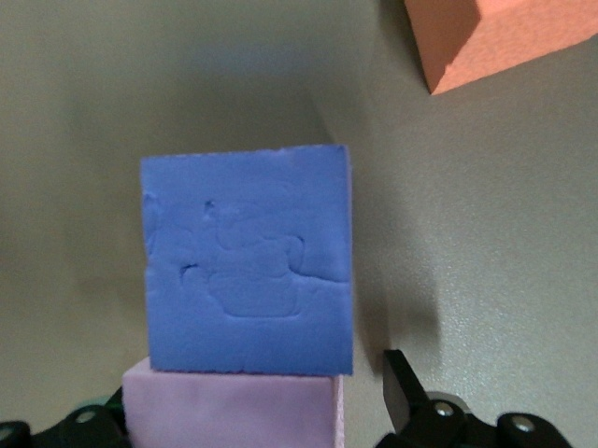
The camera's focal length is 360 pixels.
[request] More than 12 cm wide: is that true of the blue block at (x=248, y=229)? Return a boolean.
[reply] false
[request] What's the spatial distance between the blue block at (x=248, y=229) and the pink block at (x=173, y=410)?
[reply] about 5.6 cm
